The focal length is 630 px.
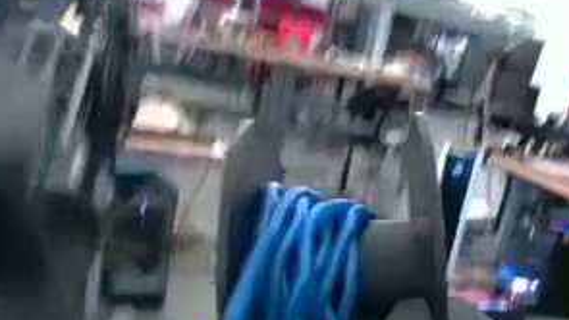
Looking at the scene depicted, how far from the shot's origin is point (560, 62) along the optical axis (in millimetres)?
3656

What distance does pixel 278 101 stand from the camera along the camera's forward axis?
4.667m

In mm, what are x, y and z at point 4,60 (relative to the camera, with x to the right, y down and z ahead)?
(-85, -30, 210)

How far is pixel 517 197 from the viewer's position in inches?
134.83

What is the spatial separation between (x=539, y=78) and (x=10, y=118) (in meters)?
3.860

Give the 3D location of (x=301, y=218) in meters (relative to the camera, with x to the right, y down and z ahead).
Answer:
(0.004, 0.012, 0.128)

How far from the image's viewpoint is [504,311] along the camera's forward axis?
222.9cm

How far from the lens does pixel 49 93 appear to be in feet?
0.684

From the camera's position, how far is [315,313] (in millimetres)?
121

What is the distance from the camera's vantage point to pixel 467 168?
2.413m

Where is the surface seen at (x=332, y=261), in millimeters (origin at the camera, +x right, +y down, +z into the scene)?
(10, 20, 123)

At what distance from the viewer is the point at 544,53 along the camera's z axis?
3.642m

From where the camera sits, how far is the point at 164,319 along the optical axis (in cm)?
260.4
